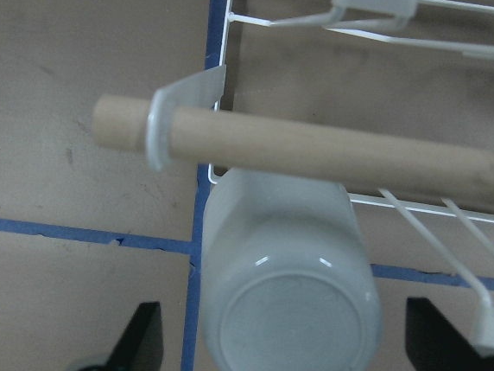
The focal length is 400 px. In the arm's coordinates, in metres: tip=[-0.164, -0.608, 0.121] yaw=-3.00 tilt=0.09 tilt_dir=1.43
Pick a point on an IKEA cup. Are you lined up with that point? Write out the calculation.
IKEA cup: pixel (289, 302)
Where the gripper would land: (281, 309)
Error right in the image ≈ 0.001 m
Error up in the image ≈ 0.024 m
Image right, in the arm's axes = (cos(yaw), sin(yaw)) = (cos(-3.00), sin(-3.00)) = (-0.990, -0.141)
Image up, in the arm's axes = (-sin(yaw), cos(yaw)) = (0.141, -0.990)
Move = error right × image right + error up × image up = 0.001 × (-0.990, -0.141) + 0.024 × (0.141, -0.990) = (0.002, -0.024) m
Goal = tip + move = (-0.164, -0.608) + (0.002, -0.024) = (-0.162, -0.632) m
Distance to move = √(0.002² + (-0.024)²) = 0.024 m
Lined up (within 0.02 m)? 0.024 ≥ 0.02, so no
